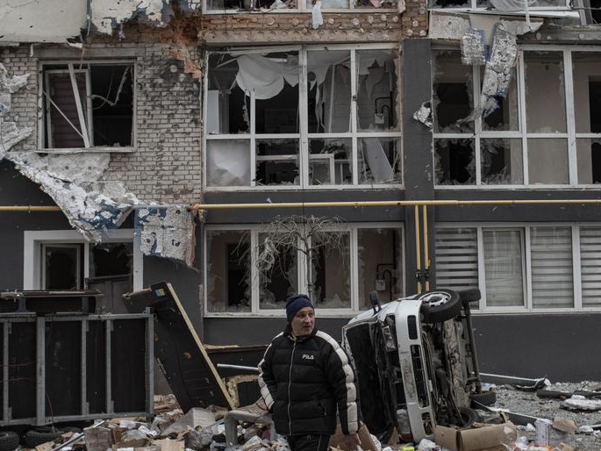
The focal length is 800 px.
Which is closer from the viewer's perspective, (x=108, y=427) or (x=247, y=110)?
(x=108, y=427)

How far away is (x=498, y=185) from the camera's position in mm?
13352

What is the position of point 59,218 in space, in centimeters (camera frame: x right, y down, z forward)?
(-391, -11, 1276)

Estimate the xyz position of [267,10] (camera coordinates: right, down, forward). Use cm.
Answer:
(-55, -353, 1314)

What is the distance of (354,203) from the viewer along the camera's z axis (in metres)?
12.9

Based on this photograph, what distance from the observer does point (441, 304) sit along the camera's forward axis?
809cm

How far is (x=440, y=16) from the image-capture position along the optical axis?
13.2m

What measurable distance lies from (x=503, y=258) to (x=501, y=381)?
2.13 meters

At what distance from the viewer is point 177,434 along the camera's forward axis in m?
8.54

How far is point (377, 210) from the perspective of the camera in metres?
13.1

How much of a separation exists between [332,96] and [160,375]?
5440 mm

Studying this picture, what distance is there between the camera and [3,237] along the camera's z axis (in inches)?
501

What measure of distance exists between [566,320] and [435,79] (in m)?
4.65

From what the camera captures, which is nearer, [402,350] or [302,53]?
[402,350]

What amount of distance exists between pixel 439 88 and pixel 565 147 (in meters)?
2.38

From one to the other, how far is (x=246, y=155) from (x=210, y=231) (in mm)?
1405

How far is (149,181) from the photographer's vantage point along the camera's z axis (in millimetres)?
12866

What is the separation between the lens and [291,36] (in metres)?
13.1

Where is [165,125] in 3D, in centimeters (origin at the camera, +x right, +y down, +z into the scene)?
(-221, -163, 1297)

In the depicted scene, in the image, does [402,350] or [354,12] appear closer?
[402,350]

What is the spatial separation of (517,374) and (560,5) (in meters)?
6.13
